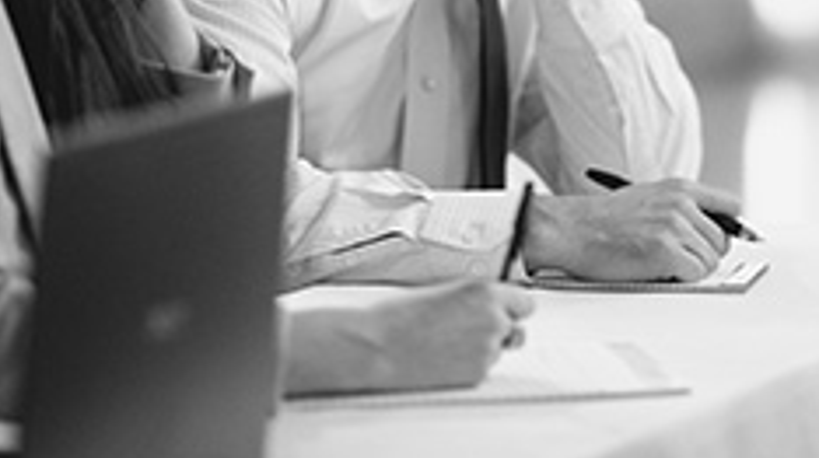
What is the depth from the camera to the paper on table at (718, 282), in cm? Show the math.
Opposite edges: (530, 275), (768, 273)
True span across the view ≈ 16.0 cm
Apparent span = √((768 − 530)² + (275 − 273)²) = 238 px
Focal length ≈ 4590 px
Depth = focal length × true span ÷ apparent span = 4590 × 16.0 ÷ 238 = 308.6 cm
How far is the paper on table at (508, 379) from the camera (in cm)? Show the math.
Opposite edges: (302, 399), (688, 389)
True span across the view ≈ 23.0 cm
Apparent span = √((688 − 302)² + (399 − 389)²) = 386 px
Depth = focal length × true span ÷ apparent span = 4590 × 23.0 ÷ 386 = 273.5 cm
